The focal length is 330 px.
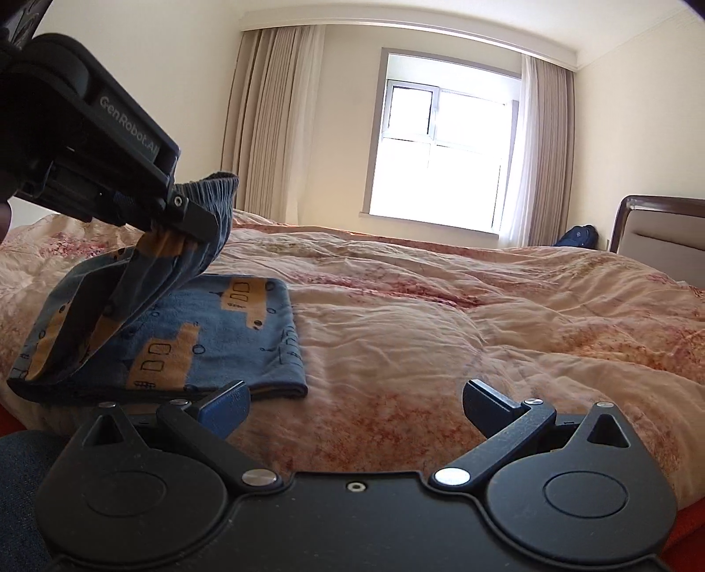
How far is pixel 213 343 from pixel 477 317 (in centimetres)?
27.7

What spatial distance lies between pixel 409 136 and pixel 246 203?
1.850 meters

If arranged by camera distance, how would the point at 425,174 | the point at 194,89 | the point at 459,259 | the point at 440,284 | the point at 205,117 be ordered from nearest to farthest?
1. the point at 440,284
2. the point at 459,259
3. the point at 194,89
4. the point at 205,117
5. the point at 425,174

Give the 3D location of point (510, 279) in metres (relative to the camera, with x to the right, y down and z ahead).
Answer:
(0.254, -0.040, 0.503)

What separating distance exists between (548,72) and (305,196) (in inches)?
104.90

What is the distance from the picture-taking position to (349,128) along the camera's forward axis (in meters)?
2.659

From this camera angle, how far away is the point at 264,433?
167 millimetres

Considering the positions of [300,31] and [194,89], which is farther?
[300,31]

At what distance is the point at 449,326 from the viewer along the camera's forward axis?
288 mm

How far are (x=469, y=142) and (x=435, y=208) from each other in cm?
87.9

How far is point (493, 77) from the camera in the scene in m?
2.461

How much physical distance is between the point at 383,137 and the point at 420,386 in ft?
10.858

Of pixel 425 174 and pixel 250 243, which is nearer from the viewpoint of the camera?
pixel 250 243

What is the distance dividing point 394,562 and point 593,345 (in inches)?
13.43

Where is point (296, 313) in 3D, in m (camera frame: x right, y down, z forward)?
(-0.055, 0.009, 0.298)

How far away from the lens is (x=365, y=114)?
2610 mm

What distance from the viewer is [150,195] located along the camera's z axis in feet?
0.325

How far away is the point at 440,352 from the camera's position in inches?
9.17

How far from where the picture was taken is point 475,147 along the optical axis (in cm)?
316.4

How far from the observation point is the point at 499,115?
3004 millimetres

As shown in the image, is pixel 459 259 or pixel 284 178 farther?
pixel 284 178

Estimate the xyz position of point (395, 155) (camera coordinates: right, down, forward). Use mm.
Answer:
(410, -1559, 3220)

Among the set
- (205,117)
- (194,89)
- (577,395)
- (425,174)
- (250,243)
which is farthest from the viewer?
(425,174)
